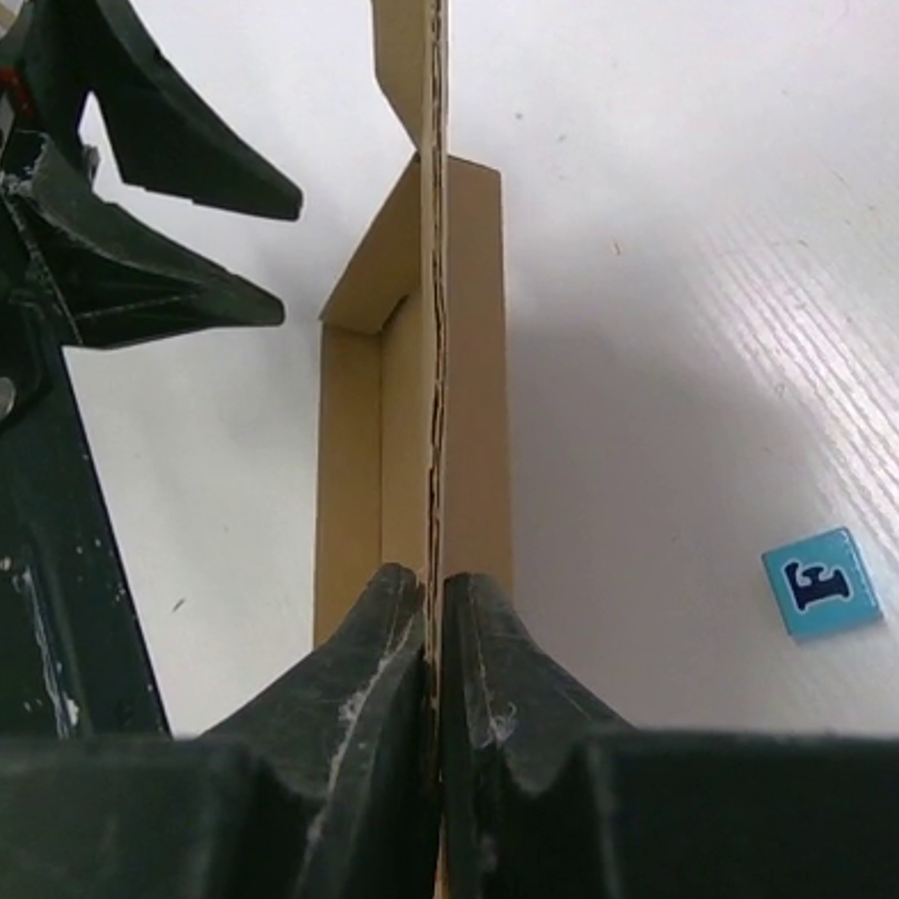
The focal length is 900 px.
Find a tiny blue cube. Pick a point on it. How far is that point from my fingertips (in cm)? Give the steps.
Where the fingertips would meet: at (436, 586), depth: about 14.9 cm
Tiny blue cube: at (815, 573), depth: about 29.0 cm
Ahead = object depth - fingertip depth = 29.0 - 14.9 = 14.1 cm
Right of the fingertips: about 12.0 cm
Down from the fingertips: about 1.4 cm
Total distance = sqrt(ahead^2 + right^2 + down^2) = sqrt(14.1^2 + 12.0^2 + 1.4^2) = 18.6 cm
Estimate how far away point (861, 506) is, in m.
0.305
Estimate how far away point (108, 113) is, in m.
0.339
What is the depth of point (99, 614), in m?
0.478
